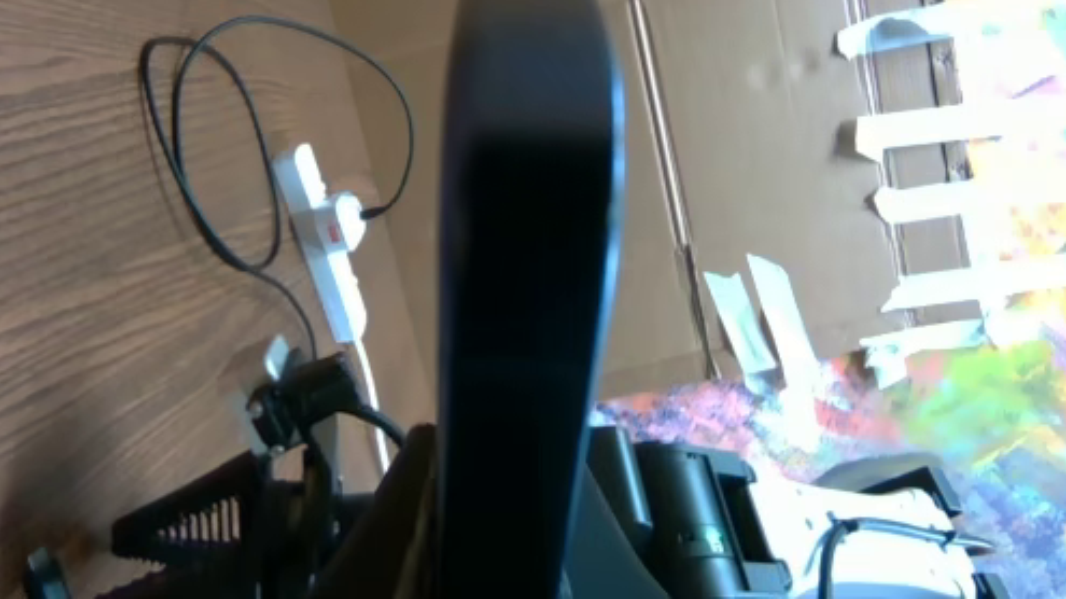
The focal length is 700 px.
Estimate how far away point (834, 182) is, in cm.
104.6
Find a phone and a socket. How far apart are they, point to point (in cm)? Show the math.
Phone: pixel (524, 192), depth ≈ 4.7 cm
Socket: pixel (319, 227), depth ≈ 66.9 cm
Gap across the image ≈ 14.1 cm
Depth gap = 66.9 - 4.7 = 62.2 cm
Total distance = √(gap across the image² + depth gap²) = √(14.1² + 62.2²) = 63.8 cm
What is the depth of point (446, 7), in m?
1.05
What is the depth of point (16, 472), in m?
0.29
